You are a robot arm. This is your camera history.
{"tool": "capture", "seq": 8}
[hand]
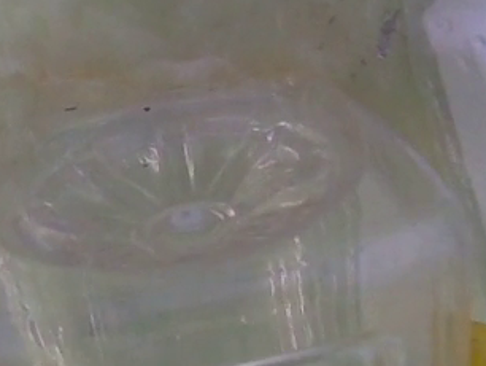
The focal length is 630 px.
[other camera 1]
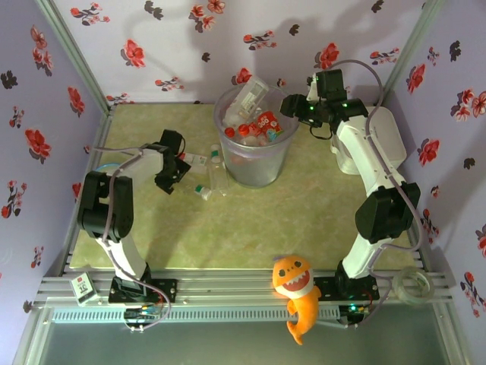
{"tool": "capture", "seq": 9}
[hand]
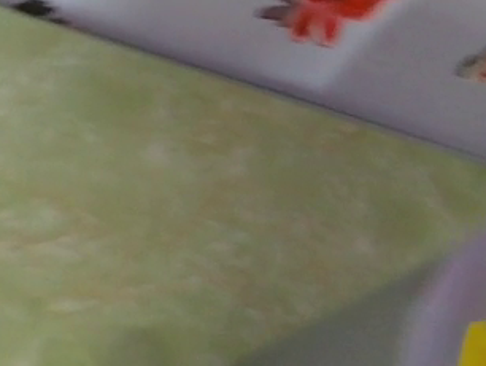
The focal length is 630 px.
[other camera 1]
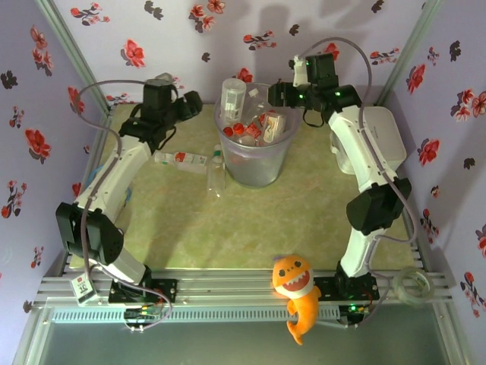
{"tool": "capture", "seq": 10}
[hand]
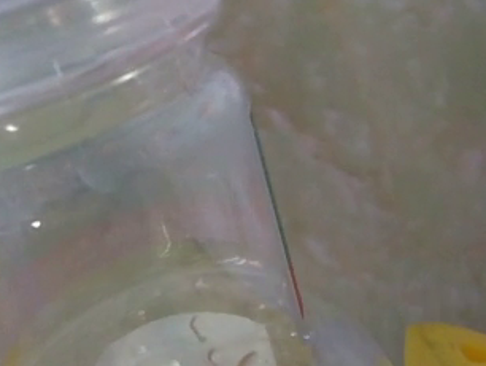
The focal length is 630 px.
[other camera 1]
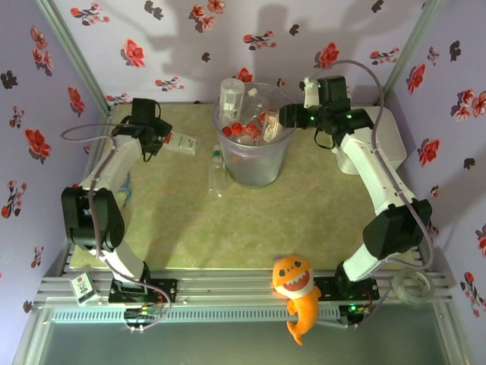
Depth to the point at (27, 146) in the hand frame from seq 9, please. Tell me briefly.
About 0.415 m from the camera.
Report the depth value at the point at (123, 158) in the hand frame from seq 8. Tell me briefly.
Close to 0.105 m.
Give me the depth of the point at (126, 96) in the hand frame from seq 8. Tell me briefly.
About 0.107 m from the camera.
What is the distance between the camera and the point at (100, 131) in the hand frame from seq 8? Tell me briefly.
0.107 m or so.
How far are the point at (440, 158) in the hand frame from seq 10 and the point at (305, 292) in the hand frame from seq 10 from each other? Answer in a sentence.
I'd say 0.119 m.
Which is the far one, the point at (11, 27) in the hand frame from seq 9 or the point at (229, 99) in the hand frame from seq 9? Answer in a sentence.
The point at (229, 99) in the hand frame from seq 9 is deeper.
